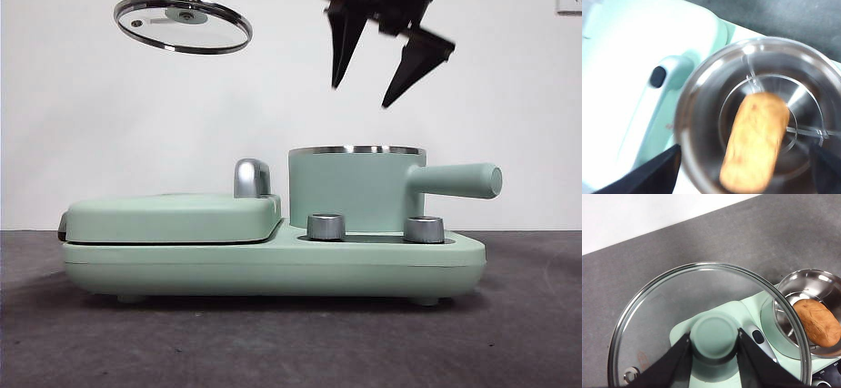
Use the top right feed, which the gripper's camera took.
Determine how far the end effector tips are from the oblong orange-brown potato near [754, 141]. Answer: About 69mm from the oblong orange-brown potato near [754, 141].
